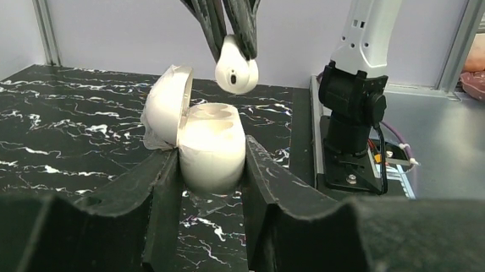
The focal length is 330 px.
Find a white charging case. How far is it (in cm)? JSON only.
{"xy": [206, 131], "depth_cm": 11.5}
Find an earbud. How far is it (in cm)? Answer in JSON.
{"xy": [237, 74], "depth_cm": 11.7}
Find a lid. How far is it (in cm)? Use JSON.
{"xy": [168, 101], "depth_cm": 11.4}
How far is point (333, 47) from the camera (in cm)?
77.9
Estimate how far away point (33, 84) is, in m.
0.790
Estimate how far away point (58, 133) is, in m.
0.597
